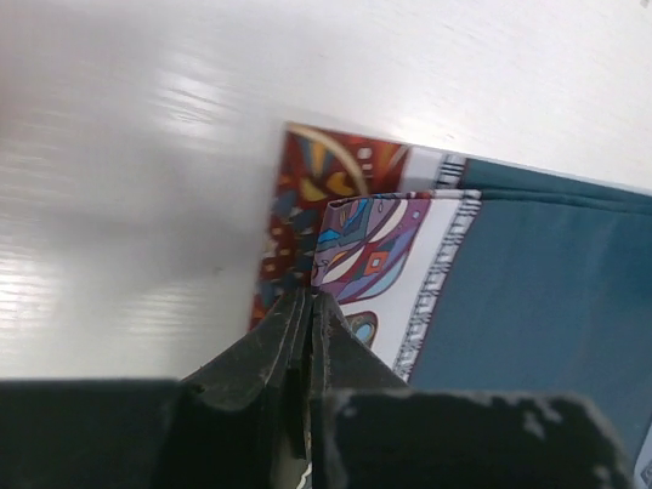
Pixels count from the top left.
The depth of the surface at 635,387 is 29.8 centimeters.
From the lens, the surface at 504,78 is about 19.7 centimeters away.
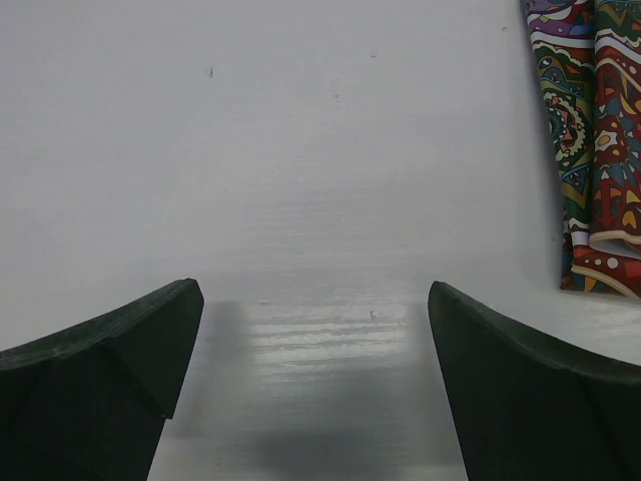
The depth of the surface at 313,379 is 16.4 centimeters.
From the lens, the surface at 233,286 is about 17.9 centimeters away.
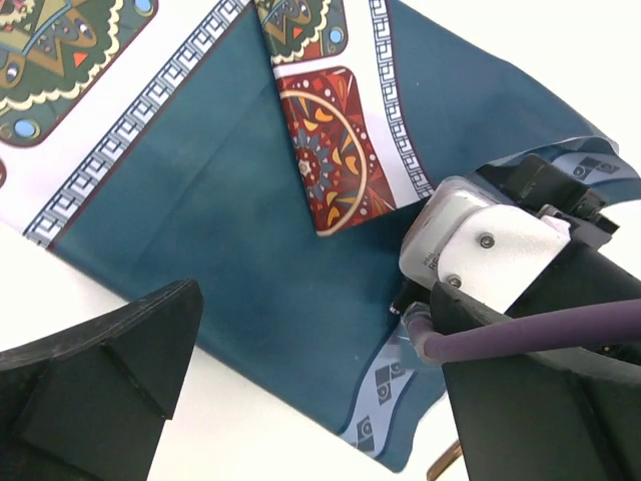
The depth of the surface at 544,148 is 34.7 centimeters.
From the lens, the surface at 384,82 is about 27.3 centimeters away.
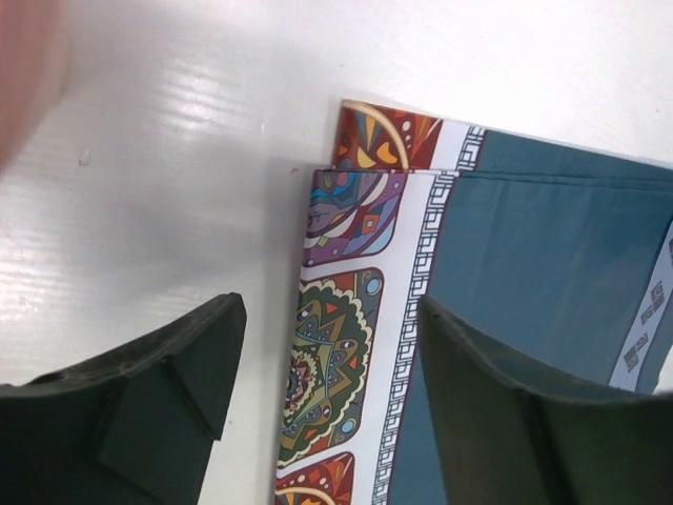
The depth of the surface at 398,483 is 27.3 centimeters.
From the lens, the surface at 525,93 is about 21.0 centimeters away.
